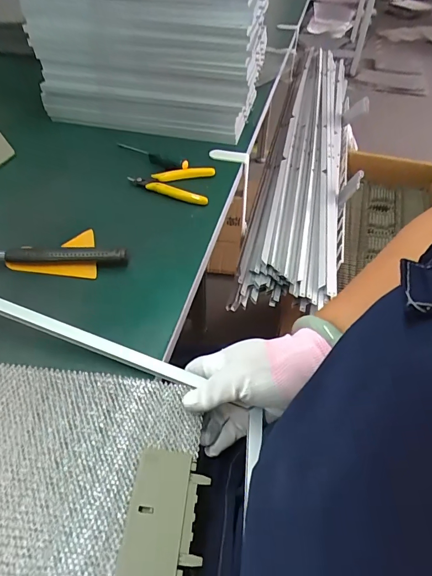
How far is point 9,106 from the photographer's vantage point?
0.619 metres

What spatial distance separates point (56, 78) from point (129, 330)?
1.421 ft

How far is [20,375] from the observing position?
34.0 cm

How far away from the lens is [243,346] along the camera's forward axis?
1.100ft

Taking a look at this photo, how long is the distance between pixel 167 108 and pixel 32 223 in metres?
0.273

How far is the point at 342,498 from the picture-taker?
168 mm

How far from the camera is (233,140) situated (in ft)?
2.014

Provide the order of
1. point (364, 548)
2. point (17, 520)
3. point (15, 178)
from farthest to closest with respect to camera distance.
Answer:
1. point (15, 178)
2. point (17, 520)
3. point (364, 548)

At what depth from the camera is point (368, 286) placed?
13.35 inches

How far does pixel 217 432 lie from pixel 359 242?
0.689 meters

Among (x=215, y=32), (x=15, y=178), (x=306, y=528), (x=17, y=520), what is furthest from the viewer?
(x=15, y=178)

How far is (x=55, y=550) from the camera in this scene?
0.863ft

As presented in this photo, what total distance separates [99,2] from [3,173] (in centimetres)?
30.2

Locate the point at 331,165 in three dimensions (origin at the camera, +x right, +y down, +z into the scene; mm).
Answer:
(248, -264, 821)

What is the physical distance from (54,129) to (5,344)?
1.418 ft

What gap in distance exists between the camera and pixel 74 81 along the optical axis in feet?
2.048

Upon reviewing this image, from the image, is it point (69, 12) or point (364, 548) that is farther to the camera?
point (69, 12)

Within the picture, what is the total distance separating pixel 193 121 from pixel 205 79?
0.069 meters

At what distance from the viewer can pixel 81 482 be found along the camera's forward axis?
291mm

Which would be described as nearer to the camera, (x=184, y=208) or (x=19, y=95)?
(x=184, y=208)

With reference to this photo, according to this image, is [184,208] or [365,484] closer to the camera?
[365,484]

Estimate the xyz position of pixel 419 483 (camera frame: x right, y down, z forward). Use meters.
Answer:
(0.077, 0.074, 0.144)

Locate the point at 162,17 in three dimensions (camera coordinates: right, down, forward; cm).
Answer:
(-7.5, -38.0, 53.6)
